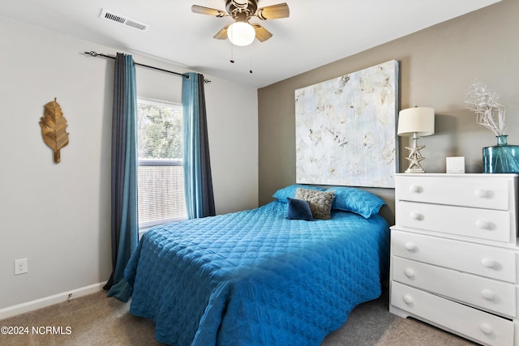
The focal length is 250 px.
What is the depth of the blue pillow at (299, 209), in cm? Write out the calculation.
Endpoints: (286, 217), (312, 217)
True size ~ 26.2 cm
Size in the image = 312 - 286 = 26 px
Depth = focal length * true size / size in the image = 250 * 26.2 / 26 = 251.9 cm
